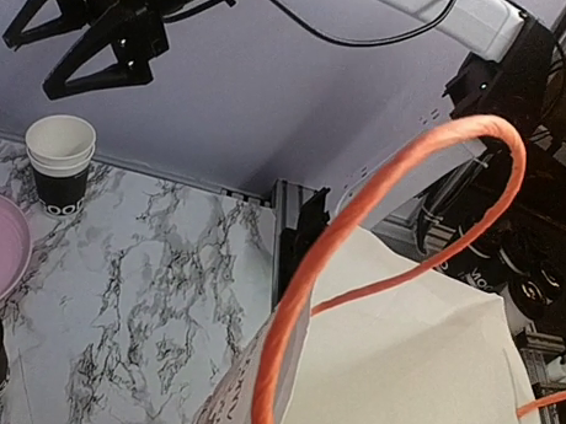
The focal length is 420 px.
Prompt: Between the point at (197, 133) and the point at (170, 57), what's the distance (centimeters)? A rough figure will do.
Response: 14

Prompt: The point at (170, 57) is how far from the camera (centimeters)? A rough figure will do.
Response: 58

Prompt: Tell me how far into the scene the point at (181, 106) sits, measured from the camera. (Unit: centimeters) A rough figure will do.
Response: 63

